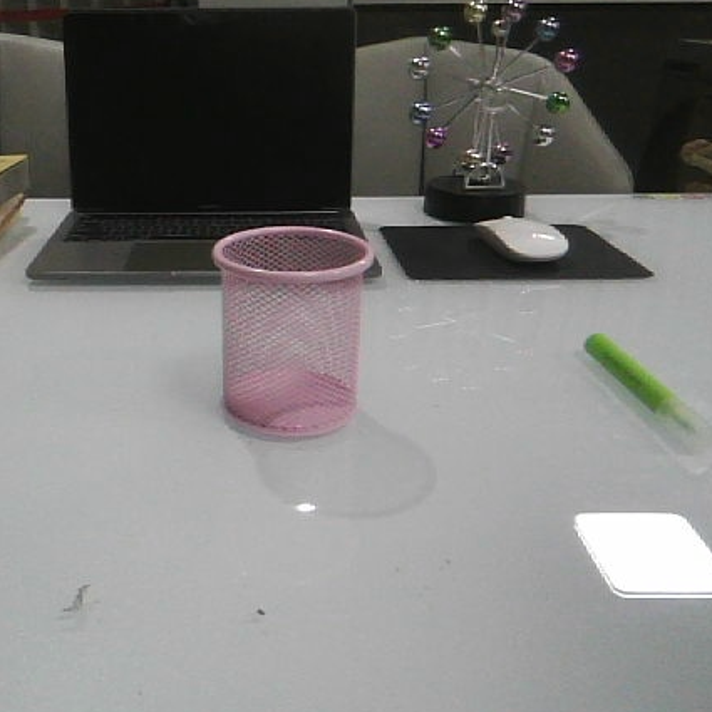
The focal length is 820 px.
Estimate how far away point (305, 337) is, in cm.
43.6
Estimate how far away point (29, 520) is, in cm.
39.9
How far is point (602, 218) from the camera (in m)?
0.893
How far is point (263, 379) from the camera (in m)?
0.449
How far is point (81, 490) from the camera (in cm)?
42.3
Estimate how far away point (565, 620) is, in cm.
33.3
